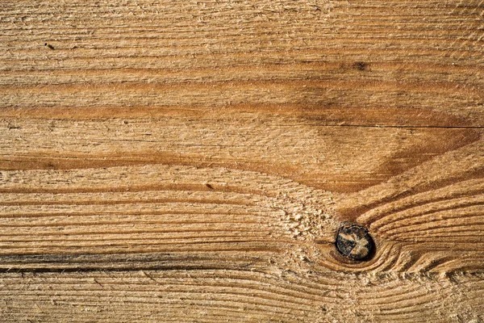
Query: What's the z-distance of the knot in wood from the camera?
(A) 16 inches
(B) 9 inches
Result: (B) 9 inches
Query: What's the z-distance of the point at 28,170 from the camera?
(A) 15 inches
(B) 6 inches
(C) 10 inches
(D) 22 inches
Result: (C) 10 inches
Query: What's the z-distance of the point at 238,90 from the camera?
(A) 5 inches
(B) 9 inches
Result: (B) 9 inches
Query: What's the z-distance of the point at 60,244 from the camera?
(A) 17 inches
(B) 5 inches
(C) 30 inches
(D) 10 inches
Result: (D) 10 inches
Query: What's the z-distance of the point at 45,66 from the camera?
(A) 10 inches
(B) 6 inches
Result: (A) 10 inches
Query: Distance between the point at 238,90 and the knot in wood at 354,242 please
(A) 2 inches
(B) 3 inches
Result: (A) 2 inches
